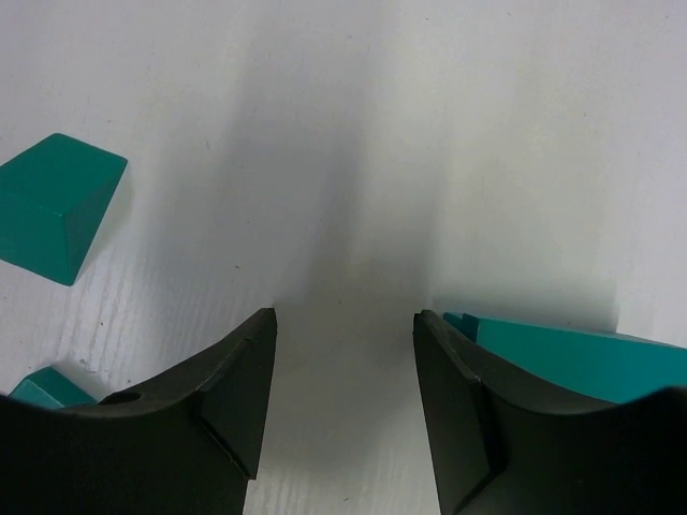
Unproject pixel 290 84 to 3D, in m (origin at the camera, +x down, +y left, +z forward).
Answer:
(-0.065, 0.022, 0.153)

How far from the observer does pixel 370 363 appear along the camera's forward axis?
0.158 meters

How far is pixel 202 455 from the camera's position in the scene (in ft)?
0.248

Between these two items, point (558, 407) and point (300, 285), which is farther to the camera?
point (300, 285)

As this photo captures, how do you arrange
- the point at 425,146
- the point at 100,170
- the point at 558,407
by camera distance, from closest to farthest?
1. the point at 558,407
2. the point at 100,170
3. the point at 425,146

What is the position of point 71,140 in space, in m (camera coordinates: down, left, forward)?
(-0.042, 0.096, 0.143)

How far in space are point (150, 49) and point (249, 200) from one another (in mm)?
63

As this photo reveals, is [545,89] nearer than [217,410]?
No

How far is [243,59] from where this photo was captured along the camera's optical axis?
0.495 ft

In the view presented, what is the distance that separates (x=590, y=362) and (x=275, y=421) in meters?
0.108

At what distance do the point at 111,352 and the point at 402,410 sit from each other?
106mm

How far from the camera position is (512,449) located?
0.205 feet

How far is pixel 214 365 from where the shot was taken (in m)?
0.097

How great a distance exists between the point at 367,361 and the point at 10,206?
124 mm

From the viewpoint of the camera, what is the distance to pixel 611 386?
13.1 centimetres

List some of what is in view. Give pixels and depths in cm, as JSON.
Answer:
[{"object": "chunky block", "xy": [54, 205], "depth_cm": 12.4}, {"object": "teal bar", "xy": [569, 359], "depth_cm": 12.9}]

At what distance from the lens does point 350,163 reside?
15.6cm

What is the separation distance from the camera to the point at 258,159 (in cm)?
15.2
